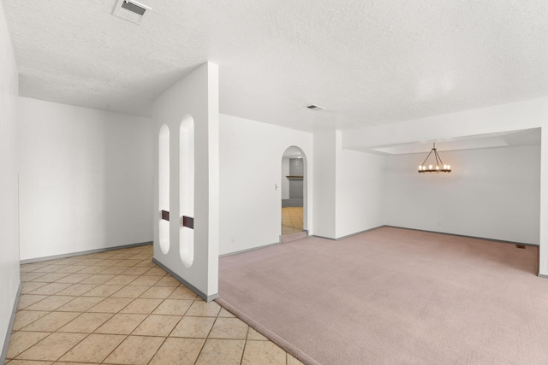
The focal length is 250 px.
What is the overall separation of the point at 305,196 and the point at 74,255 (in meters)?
5.14

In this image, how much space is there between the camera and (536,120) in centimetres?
393

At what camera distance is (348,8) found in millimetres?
1929

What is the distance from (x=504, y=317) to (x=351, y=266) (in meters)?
2.03

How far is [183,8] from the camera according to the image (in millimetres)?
1955

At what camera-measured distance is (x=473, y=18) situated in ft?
6.65

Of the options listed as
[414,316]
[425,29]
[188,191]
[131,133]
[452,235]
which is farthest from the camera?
[452,235]

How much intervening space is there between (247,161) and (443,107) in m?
3.80

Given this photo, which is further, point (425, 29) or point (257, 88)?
point (257, 88)

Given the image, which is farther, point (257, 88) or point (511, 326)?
point (257, 88)

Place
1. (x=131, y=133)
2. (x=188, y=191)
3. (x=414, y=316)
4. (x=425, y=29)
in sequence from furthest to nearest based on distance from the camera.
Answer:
(x=131, y=133) → (x=188, y=191) → (x=414, y=316) → (x=425, y=29)

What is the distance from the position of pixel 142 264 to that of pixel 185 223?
4.97 feet

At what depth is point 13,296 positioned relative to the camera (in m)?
2.57

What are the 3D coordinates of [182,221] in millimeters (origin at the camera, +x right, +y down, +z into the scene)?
(-1278, 552, 3469)

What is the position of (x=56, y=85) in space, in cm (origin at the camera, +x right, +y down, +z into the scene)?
(-323, -143, 367)

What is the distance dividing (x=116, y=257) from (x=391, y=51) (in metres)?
5.37

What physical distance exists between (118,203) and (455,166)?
862 centimetres

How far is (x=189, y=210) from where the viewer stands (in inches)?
142

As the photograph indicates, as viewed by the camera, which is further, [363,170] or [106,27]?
[363,170]

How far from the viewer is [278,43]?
2.43 metres

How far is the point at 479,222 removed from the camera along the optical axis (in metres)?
6.59

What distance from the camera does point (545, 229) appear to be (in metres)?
3.84

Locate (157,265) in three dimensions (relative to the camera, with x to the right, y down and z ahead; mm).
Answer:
(-1964, 1396, 4160)
